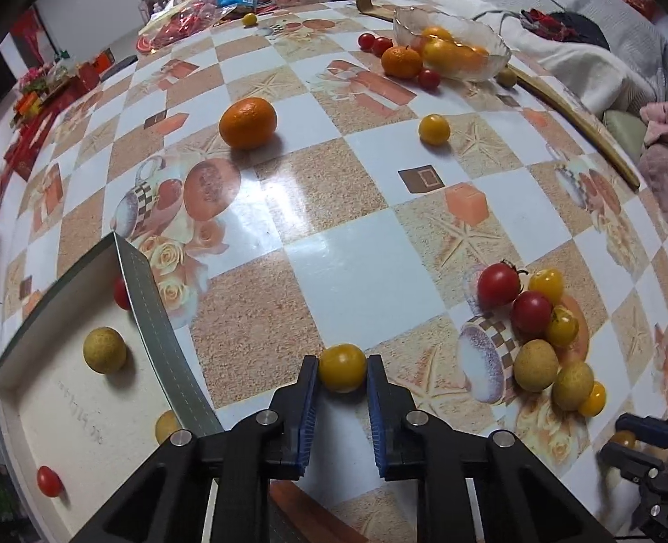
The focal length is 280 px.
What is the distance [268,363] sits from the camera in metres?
0.128

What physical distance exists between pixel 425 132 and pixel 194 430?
0.213 m

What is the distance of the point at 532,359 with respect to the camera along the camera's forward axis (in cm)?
10.8

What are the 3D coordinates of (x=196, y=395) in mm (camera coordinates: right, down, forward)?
(-66, 58, 114)

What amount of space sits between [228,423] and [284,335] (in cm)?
5.3

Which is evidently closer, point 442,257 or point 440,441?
point 440,441

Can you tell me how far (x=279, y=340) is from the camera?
13.2cm

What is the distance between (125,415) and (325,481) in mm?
115

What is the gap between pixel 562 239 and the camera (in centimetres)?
15.2

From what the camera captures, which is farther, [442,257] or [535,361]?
[442,257]

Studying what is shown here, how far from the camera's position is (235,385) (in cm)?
12.4

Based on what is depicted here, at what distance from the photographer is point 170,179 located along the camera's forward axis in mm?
173

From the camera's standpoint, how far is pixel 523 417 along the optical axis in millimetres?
113

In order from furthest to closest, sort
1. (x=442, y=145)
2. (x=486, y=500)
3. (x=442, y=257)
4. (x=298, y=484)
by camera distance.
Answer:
(x=442, y=145)
(x=442, y=257)
(x=298, y=484)
(x=486, y=500)

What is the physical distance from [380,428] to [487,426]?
0.082 metres

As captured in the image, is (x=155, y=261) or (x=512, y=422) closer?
(x=512, y=422)

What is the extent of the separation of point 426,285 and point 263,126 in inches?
5.40

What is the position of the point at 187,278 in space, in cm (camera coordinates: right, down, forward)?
(-8.3, 0.3, 14.5)

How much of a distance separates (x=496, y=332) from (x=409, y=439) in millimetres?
92

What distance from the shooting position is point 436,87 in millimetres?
204

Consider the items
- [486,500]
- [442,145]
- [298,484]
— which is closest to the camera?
[486,500]

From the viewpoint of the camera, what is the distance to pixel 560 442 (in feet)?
0.342

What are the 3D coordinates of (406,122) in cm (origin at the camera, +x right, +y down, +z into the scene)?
(5.3, -11.2, 18.6)
